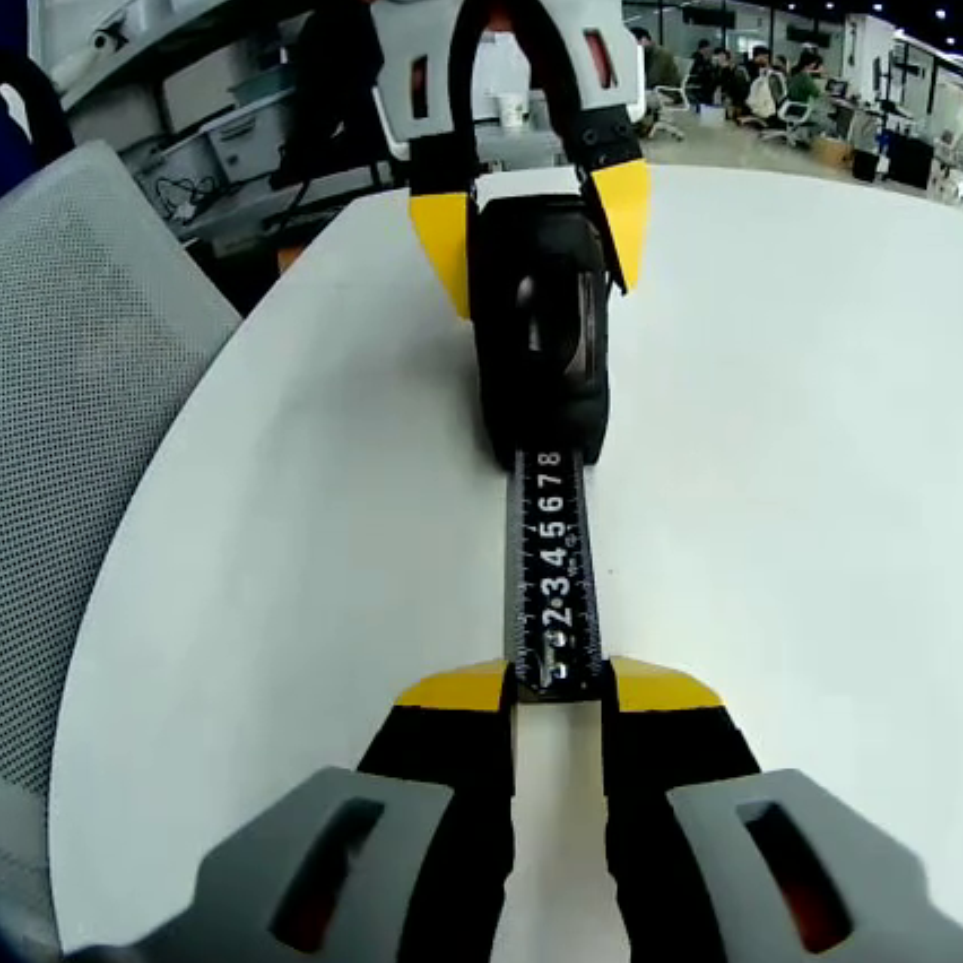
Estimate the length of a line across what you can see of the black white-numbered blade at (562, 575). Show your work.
True size ~ 2.2 cm
Edges: (512, 578), (591, 574)
Apparent size = sqrt((591 - 512)**2 + (578 - 574)**2) = 79 px
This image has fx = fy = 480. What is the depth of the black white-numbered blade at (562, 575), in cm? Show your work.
Depth = focal length * true size / apparent size = 480 * 2.2 / 79 = 13.4 cm
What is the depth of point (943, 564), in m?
0.131
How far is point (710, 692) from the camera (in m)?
0.085
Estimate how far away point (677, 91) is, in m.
3.572
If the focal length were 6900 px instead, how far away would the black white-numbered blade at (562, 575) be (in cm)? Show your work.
Depth = focal length * true size / apparent size = 6900 * 2.2 / 79 = 192.2 cm
